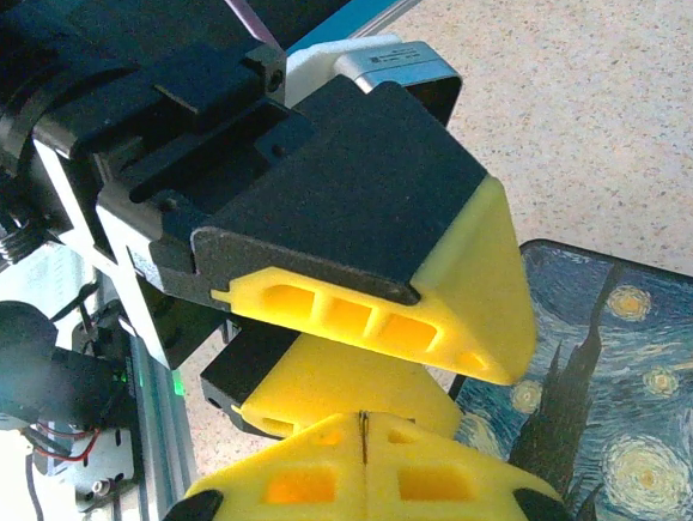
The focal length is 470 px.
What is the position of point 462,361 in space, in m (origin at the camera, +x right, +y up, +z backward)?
(0.023, -0.020, -0.093)

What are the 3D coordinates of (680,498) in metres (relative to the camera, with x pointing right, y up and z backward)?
(0.127, -0.091, -0.172)

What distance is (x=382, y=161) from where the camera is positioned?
91 millimetres

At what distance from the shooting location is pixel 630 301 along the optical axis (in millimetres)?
209

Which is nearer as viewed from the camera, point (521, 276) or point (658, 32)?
point (521, 276)

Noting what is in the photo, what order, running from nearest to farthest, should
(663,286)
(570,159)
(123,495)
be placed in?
(663,286) < (570,159) < (123,495)

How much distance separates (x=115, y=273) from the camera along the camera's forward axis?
0.351ft

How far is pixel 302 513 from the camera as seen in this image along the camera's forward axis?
58 mm

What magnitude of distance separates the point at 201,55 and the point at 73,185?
0.040 m

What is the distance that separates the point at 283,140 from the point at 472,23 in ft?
1.430

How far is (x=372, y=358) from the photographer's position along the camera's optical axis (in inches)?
5.81

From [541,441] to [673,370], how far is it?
0.204 ft

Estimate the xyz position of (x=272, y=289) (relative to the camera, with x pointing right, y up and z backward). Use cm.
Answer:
(-1.4, -0.6, -9.0)

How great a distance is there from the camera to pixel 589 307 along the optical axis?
0.216 meters

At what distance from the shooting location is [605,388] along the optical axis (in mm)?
199

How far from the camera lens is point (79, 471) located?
42.5cm

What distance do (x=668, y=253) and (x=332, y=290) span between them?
29.2 cm

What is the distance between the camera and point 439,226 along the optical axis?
0.084 m

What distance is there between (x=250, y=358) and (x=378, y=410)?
0.042 meters

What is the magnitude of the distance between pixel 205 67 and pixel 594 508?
0.685 feet

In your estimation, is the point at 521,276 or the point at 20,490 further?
the point at 20,490

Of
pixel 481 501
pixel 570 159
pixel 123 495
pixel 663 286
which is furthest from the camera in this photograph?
pixel 123 495

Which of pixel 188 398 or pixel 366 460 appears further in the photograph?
pixel 188 398
